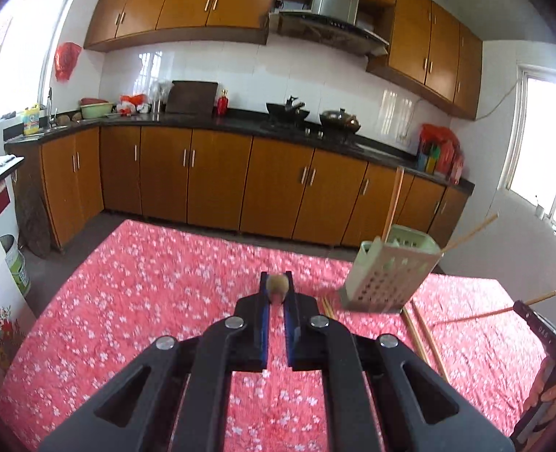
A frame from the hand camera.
From where the picture was taken, the holder @ (386, 277) is about 315 millimetres away.
From where the picture was taken, the spot at pixel (417, 327) is about 332 millimetres away.
From where the picture was taken, the spot at pixel (271, 178) is about 1408 millimetres away.
From where the picture was taken, the spot at pixel (112, 297) is about 258 millimetres away.
From where the picture was taken, the spot at pixel (363, 209) is about 1551 millimetres away.
